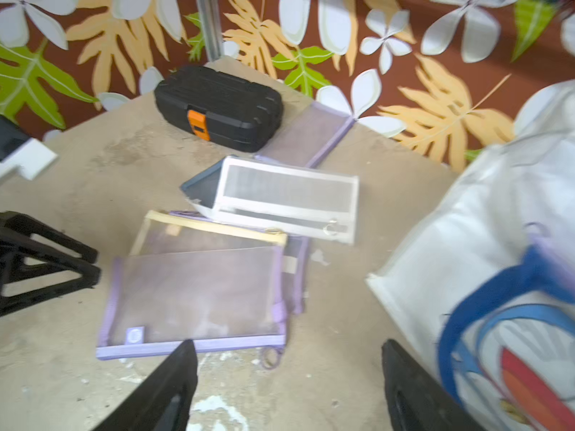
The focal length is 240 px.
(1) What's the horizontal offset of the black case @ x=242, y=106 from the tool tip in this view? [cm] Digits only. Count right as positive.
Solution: -9.3
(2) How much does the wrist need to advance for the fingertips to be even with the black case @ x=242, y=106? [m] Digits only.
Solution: 0.427
